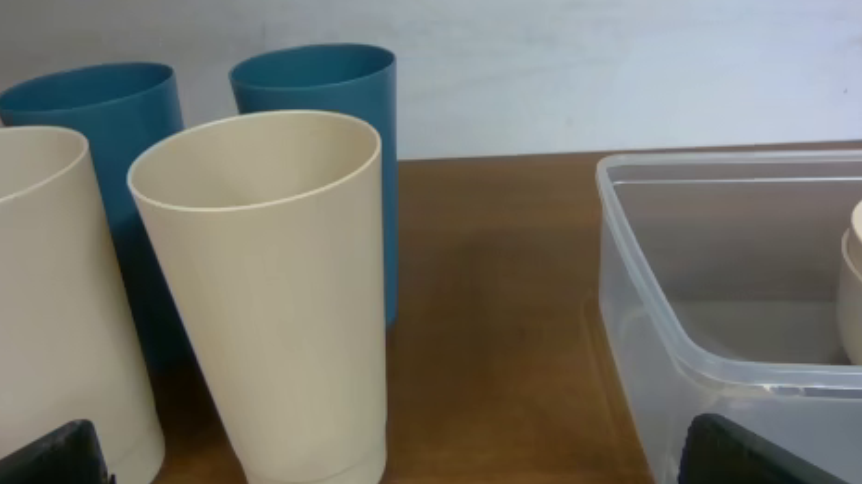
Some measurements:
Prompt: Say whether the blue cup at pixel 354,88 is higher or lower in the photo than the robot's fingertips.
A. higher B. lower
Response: A.

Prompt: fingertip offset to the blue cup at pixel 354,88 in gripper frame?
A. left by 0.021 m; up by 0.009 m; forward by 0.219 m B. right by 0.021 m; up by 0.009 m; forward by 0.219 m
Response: A.

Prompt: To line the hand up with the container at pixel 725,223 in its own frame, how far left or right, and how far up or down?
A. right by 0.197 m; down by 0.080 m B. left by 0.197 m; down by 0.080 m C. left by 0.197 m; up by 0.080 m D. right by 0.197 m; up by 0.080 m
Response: A.

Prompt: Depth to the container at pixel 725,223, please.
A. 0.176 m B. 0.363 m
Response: B.

